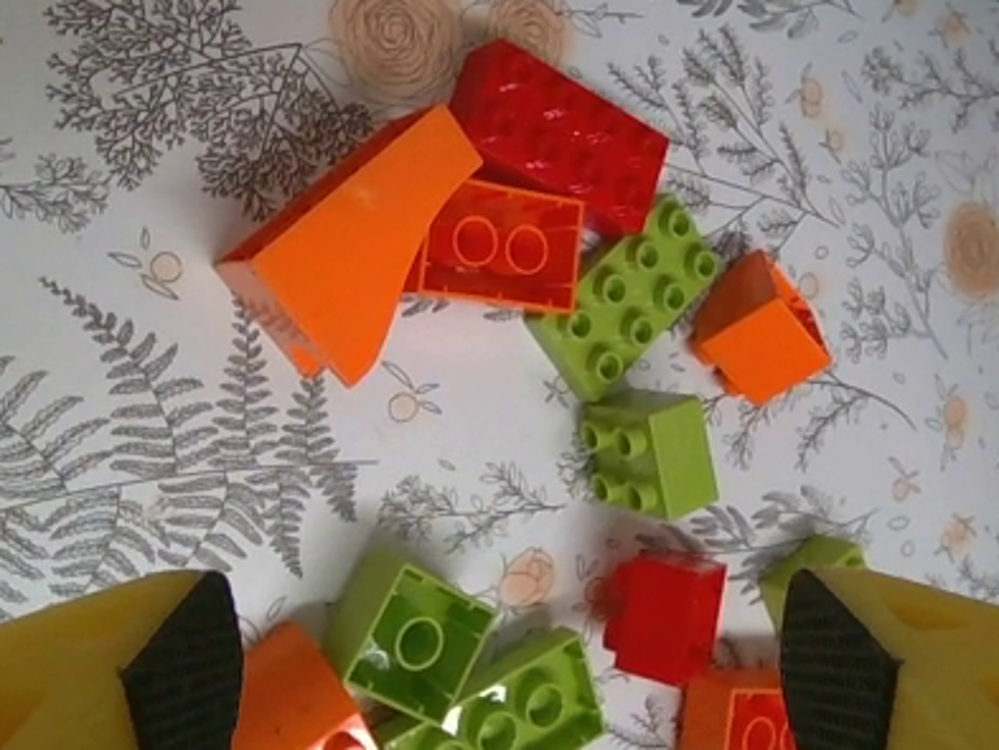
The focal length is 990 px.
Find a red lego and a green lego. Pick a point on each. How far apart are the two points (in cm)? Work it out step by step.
Red lego: pixel (542, 130), depth ≈ 27.3 cm
Green lego: pixel (407, 634), depth ≈ 25.3 cm
Offset in the image plane ≈ 13.6 cm
Depth offset = 27.3 − 25.3 = 2.0 cm
Total distance = √(offset in the image plane² + depth offset²) = √(13.6² + 2.0²) = 13.7 cm
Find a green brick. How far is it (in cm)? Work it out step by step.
Position in the image: (639, 288)
Opposite edges: (593, 261), (660, 334)
Size in pixels = √((660 − 593)² + (334 − 261)²) = 99 px
Physical size ≈ 3.0 cm
Distance from the camera = focal length × physical size / size in pixels = 990 × 3.0 / 99 = 30.0 cm
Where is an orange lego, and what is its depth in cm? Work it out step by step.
Position in the image: (321, 275)
Opposite edges: (271, 335), (479, 163)
Size in pixels = √((479 − 271)² + (335 − 163)²) = 270 px
Physical size ≈ 6.6 cm
Distance from the camera = focal length × physical size / size in pixels = 990 × 6.6 / 270 = 24.2 cm
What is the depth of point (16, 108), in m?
0.226
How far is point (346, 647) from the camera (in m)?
0.239
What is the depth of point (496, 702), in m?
0.269
